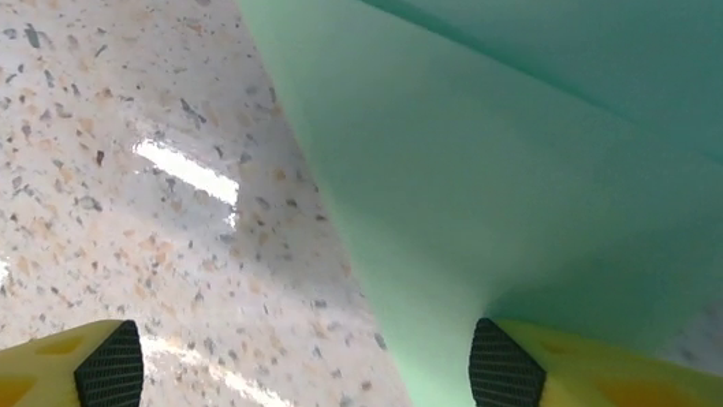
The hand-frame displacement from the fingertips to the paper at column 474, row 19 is 26 mm right, 53 mm up and 17 mm forward.
